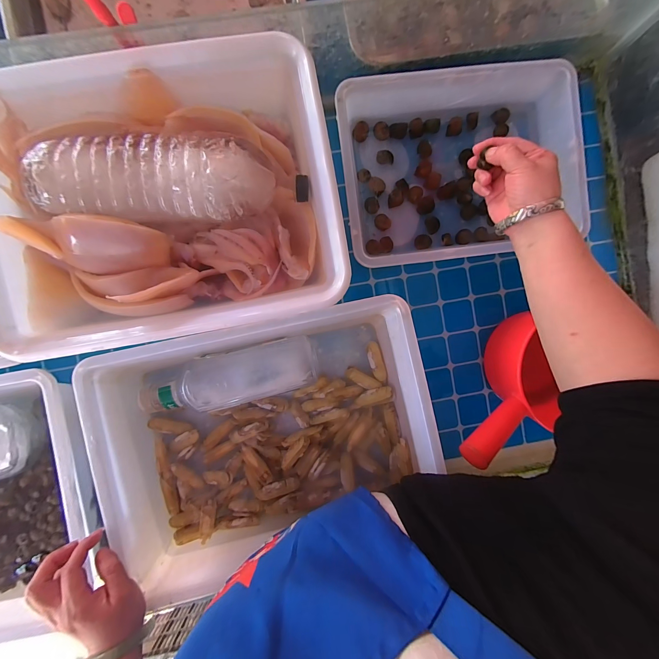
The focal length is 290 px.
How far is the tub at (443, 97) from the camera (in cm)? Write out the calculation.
Opposite edges: (343, 175), (583, 148)
Actual size ≈ 36.2 cm
Size in the image = sqrt((583 - 343)^2 + (175 - 148)^2) = 242 px
Distance = focal length * actual size / size in the image = 290 * 36.2 / 242 = 43.4 cm
